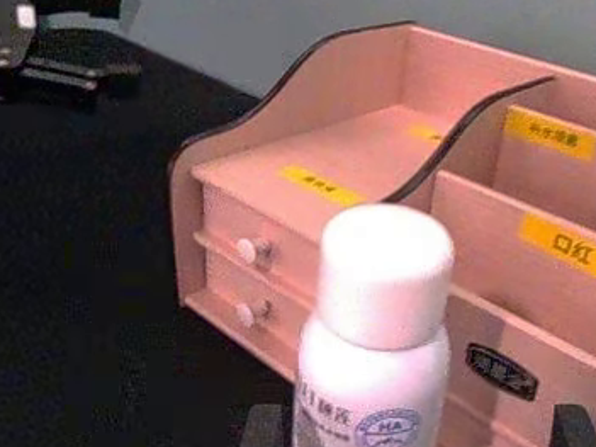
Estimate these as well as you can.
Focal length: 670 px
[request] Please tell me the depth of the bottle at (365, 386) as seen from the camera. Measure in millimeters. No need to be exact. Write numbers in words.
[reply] one hundred seventy-four millimetres
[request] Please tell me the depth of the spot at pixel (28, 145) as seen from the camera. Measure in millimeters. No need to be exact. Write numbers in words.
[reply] five hundred seventy-one millimetres
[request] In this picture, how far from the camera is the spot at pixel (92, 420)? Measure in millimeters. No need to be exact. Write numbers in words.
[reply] three hundred eleven millimetres
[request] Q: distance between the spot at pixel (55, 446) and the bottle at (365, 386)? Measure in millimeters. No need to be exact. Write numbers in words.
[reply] one hundred eighty-one millimetres
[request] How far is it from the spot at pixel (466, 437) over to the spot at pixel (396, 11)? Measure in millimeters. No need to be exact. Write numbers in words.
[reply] three hundred seventy-six millimetres
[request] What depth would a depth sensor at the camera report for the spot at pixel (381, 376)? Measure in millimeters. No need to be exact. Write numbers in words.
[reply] one hundred seventy-three millimetres
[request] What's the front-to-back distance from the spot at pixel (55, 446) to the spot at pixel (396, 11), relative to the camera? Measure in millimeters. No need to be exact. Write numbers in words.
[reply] two hundred forty millimetres
